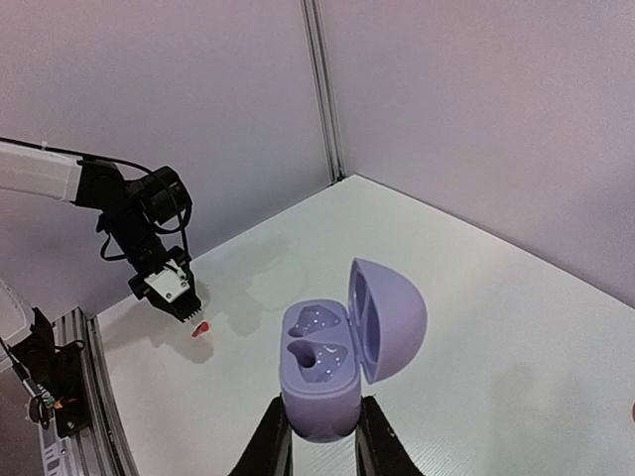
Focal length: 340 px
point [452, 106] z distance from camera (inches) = 21.0
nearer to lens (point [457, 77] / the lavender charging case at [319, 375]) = lavender charging case at [319, 375]
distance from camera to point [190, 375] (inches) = 17.7
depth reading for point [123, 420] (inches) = 15.3
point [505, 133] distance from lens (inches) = 18.7
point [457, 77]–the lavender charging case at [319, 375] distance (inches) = 22.2
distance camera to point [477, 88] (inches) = 18.7
